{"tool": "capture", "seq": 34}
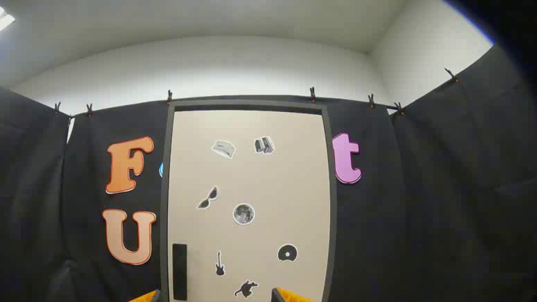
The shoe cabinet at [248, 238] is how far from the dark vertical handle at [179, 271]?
16.3 cm.

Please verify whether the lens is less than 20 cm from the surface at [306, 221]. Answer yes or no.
No.

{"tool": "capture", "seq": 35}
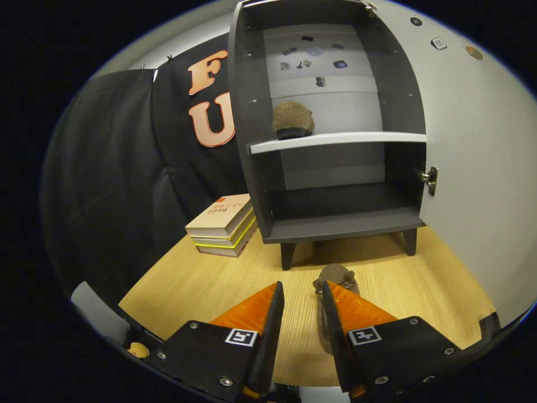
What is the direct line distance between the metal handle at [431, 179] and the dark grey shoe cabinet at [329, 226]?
23.0 cm.

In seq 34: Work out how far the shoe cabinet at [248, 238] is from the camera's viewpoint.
42.1 cm.

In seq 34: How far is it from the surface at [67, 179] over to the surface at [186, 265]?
112.7 cm.

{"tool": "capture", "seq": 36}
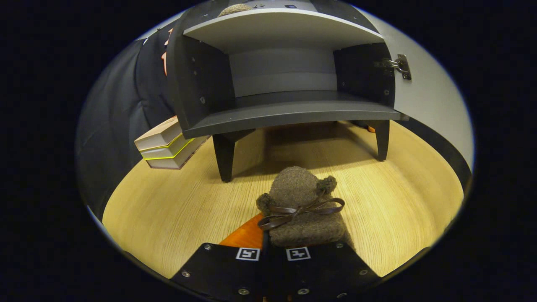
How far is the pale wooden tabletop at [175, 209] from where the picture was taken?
18.7 cm.

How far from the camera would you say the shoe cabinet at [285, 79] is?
35.6 cm.

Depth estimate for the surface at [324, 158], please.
25.3 cm.

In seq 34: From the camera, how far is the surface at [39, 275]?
50.8 cm.

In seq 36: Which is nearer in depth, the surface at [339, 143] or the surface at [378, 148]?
The surface at [378, 148].

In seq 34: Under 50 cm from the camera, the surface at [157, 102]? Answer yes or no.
No.

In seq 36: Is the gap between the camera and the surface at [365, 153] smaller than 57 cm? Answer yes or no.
Yes.

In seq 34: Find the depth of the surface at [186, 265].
38.0 cm.

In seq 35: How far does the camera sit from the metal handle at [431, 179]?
22.0 cm.

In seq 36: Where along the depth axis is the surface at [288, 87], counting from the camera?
37.1 cm.

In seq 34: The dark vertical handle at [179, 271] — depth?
36.4 cm.

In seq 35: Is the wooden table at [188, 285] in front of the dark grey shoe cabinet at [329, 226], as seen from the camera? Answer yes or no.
No.

